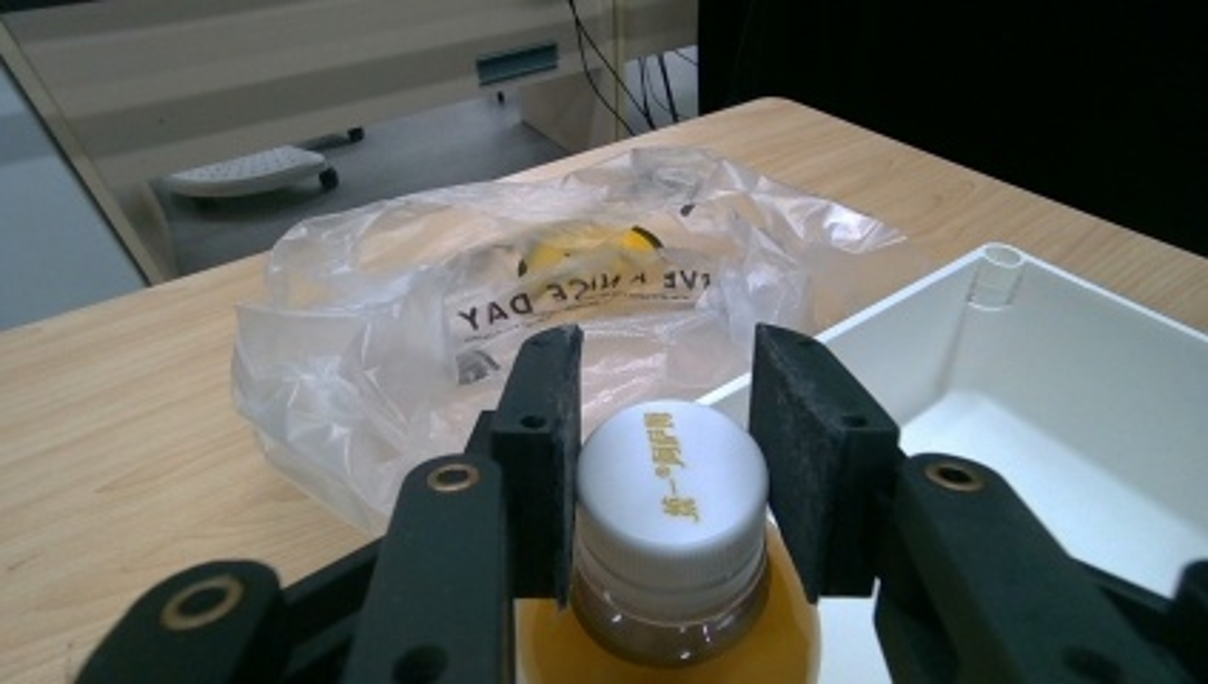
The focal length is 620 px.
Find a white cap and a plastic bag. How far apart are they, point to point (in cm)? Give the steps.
White cap: at (673, 471), depth: about 8.8 cm
Plastic bag: at (434, 249), depth: about 35.6 cm
Gap in the image plane: about 12.9 cm
Depth gap = 35.6 - 8.8 = 26.8 cm
Total distance = sqrt(gap in the image plane^2 + depth gap^2) = sqrt(12.9^2 + 26.8^2) = 29.7 cm
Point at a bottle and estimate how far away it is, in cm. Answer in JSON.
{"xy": [690, 611], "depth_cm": 8.3}
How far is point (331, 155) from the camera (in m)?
1.95
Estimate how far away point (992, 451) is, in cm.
29.7
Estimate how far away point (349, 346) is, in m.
0.25
